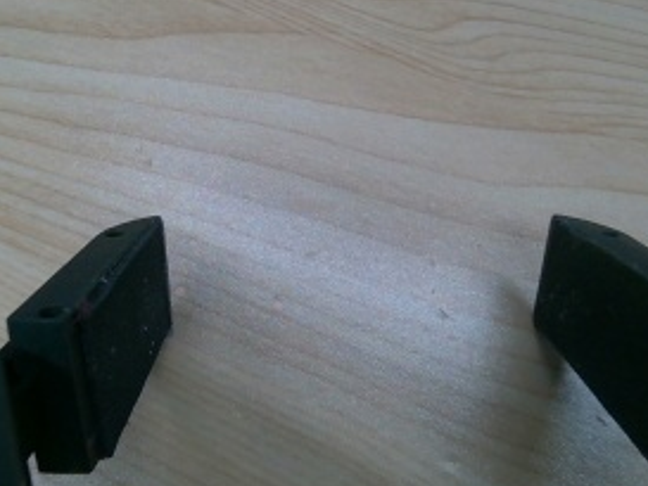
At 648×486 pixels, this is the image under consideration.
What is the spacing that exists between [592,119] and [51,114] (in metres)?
0.134

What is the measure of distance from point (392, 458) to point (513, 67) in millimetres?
102

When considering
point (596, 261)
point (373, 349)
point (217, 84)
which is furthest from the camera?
point (217, 84)

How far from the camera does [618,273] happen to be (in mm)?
73

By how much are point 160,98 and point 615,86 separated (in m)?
0.116

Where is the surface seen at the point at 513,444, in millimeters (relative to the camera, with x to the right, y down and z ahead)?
(34, 37, 95)

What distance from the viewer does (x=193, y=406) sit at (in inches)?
3.79

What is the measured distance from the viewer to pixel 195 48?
136mm

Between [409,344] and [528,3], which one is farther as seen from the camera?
[528,3]

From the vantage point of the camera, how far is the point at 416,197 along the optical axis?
0.384 feet

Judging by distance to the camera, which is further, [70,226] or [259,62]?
[259,62]

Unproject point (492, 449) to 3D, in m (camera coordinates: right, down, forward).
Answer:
(0.030, 0.037, 0.095)

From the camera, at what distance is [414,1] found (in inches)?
5.72

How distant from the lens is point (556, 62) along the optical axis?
136 millimetres

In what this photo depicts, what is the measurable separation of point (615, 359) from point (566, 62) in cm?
9.2

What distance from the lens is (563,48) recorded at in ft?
0.454

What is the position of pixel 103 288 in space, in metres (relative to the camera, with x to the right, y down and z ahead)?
(-0.029, 0.006, 0.067)

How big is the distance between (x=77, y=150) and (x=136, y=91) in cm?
2.2

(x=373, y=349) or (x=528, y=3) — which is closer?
(x=373, y=349)

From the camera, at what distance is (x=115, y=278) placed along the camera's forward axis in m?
0.070

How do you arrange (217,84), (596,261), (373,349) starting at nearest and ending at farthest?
(596,261) → (373,349) → (217,84)

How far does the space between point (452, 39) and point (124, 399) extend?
0.120m

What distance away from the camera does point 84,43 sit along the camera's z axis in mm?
136
